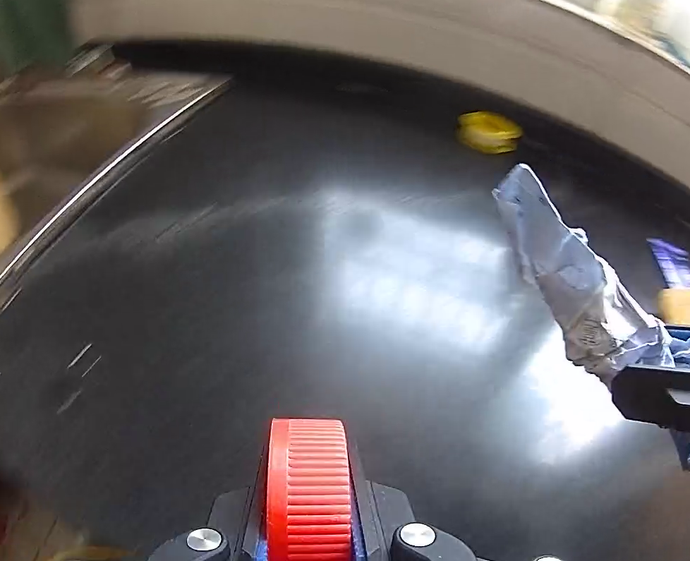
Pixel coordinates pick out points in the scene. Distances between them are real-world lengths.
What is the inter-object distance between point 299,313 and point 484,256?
0.493 feet

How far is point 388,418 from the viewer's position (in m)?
0.228

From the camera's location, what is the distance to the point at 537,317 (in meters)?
0.288

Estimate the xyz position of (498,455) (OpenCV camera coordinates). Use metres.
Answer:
(0.089, 0.095, 0.219)

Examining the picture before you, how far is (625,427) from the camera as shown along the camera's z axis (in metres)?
0.237

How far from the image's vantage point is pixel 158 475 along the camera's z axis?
0.192 m

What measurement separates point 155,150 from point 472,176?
300 millimetres

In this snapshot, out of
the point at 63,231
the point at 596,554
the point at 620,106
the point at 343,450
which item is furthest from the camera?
the point at 620,106

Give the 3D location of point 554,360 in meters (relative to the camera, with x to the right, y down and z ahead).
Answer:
(0.143, 0.049, 0.265)

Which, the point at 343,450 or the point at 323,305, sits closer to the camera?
the point at 343,450

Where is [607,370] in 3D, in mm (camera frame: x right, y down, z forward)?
(111, 33, 156)

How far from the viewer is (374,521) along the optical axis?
8.3 centimetres

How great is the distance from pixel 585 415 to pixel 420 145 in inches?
11.41

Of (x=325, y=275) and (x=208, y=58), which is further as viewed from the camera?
(x=208, y=58)

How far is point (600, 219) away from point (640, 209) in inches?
3.76

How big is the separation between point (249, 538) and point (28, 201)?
1.331 ft

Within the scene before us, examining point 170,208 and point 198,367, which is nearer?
point 198,367

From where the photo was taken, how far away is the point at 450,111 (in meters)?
0.477

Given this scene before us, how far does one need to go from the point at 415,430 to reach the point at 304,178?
0.226m

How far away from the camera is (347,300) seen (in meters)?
0.278

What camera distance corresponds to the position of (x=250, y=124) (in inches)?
16.37

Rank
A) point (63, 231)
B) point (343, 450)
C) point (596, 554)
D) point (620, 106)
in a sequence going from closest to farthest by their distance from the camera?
1. point (343, 450)
2. point (596, 554)
3. point (63, 231)
4. point (620, 106)

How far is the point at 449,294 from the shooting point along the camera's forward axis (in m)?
0.291
